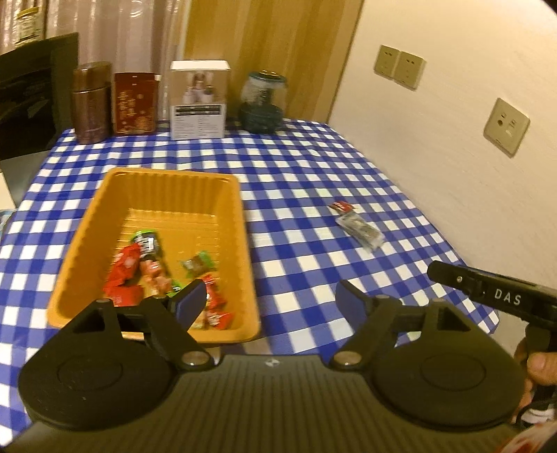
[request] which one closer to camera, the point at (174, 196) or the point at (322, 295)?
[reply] the point at (322, 295)
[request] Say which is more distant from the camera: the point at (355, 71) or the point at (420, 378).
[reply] the point at (355, 71)
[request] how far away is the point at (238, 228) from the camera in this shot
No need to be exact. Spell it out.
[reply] thirty-three centimetres
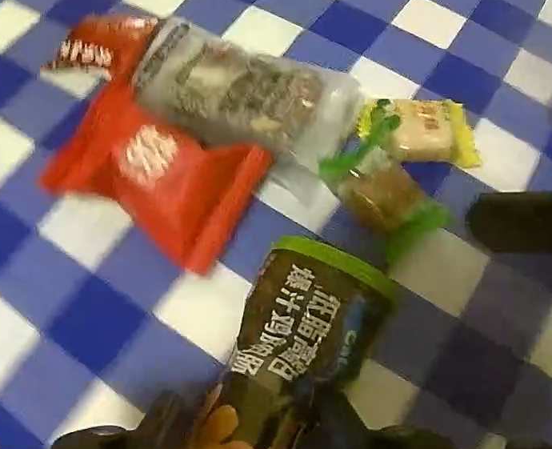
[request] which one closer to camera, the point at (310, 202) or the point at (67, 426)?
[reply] the point at (67, 426)
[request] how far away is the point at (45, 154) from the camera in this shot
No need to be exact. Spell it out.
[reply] twenty-two centimetres
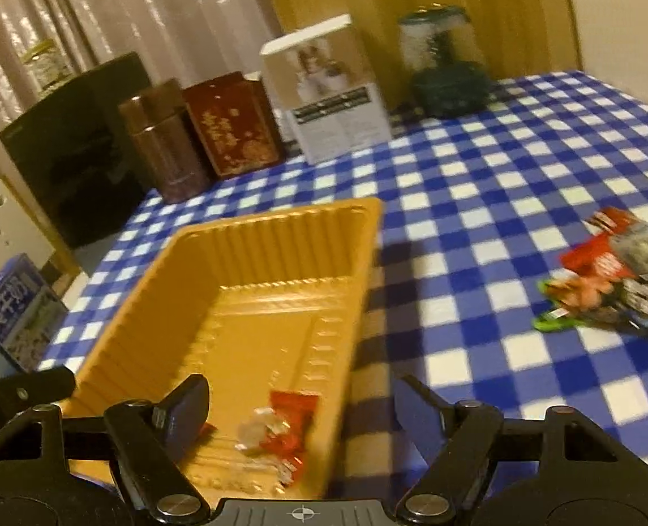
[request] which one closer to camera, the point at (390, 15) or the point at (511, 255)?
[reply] the point at (511, 255)
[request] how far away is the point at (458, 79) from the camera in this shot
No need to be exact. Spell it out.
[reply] fifty-five centimetres
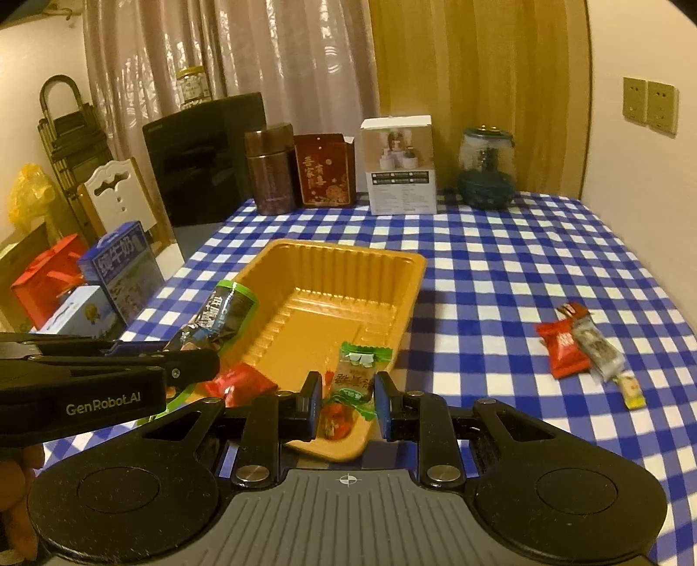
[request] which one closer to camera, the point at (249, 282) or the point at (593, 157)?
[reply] the point at (249, 282)
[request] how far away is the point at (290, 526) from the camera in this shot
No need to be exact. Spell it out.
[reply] four centimetres
